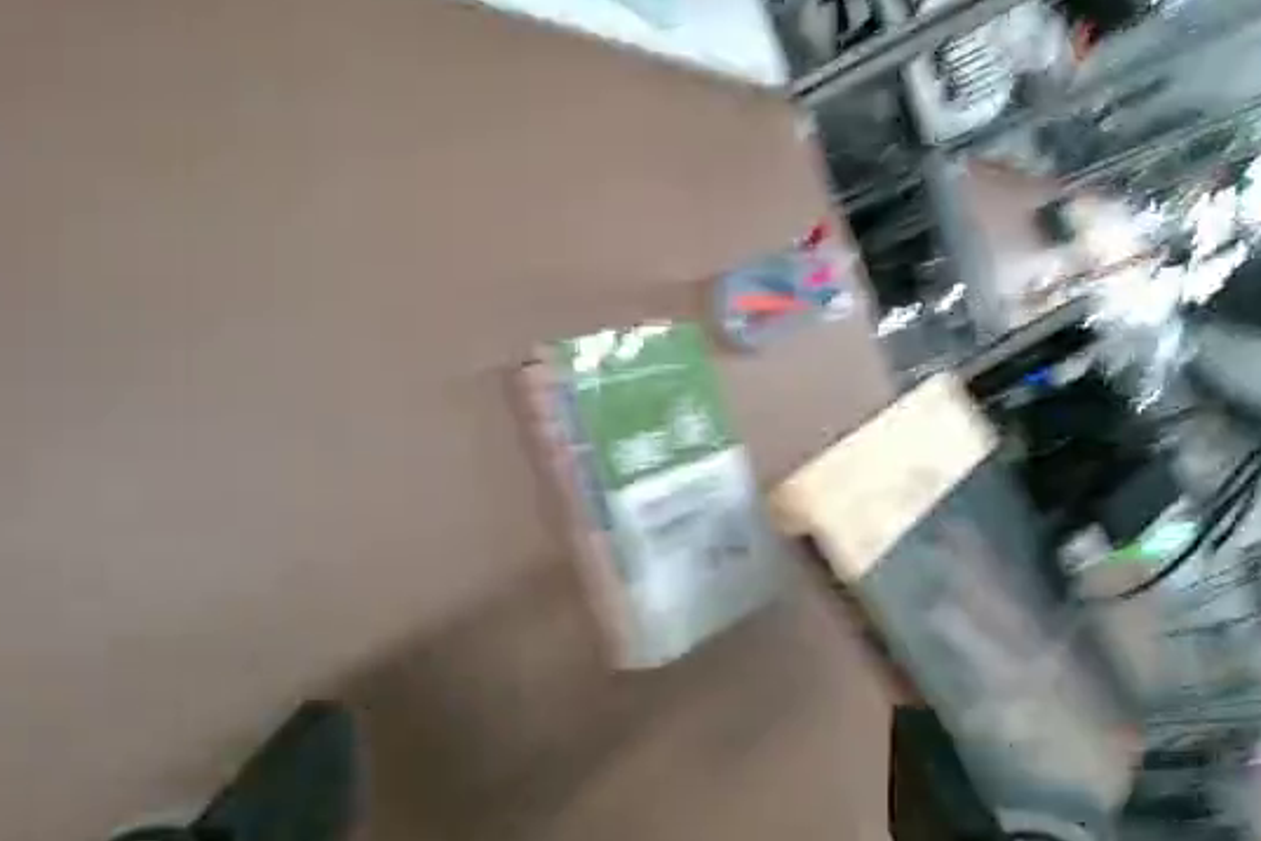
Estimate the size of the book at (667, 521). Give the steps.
True span ≈ 23.6 cm
Opposite edges: (600, 331), (708, 637)
Apparent span = √((708 − 600)² + (637 − 331)²) = 324 px
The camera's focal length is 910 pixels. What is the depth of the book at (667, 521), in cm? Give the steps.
Depth = focal length × true span / apparent span = 910 × 23.6 / 324 = 66.3 cm
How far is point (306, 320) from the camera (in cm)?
51.9
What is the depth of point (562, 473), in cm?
64.6
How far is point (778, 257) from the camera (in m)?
0.894
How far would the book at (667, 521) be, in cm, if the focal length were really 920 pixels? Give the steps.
Depth = focal length × true span / apparent span = 920 × 23.6 / 324 = 67.0 cm
